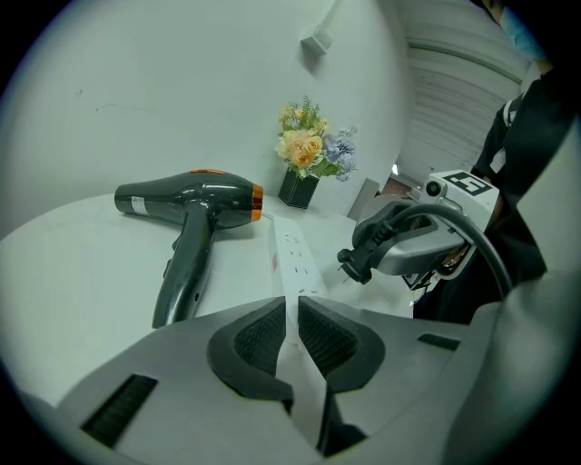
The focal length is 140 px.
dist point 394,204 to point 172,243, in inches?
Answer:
10.8
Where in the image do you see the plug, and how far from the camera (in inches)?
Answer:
353,264, 4.0 inches
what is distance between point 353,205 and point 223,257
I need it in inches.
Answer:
49.3
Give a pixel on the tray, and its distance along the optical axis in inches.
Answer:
not in view
